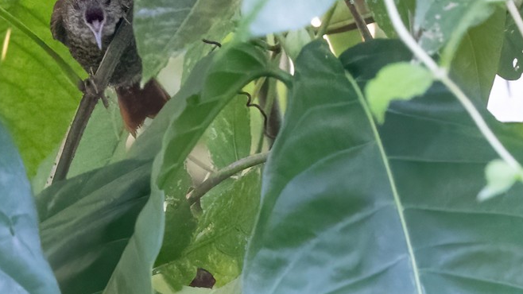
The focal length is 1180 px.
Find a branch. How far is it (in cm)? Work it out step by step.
Location: (92, 98)
Edge pixels: (50, 184), (126, 22)
Size in pixels = √((126 − 50)² + (184 − 22)²) = 179 px
Actual size ≈ 11.6 cm
Distance from the camera = focal length × actual size / size in pixels = 1180 × 11.6 / 179 = 76.5 cm
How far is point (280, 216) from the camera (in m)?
0.548
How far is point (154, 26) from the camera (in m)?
0.600
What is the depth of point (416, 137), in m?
0.569
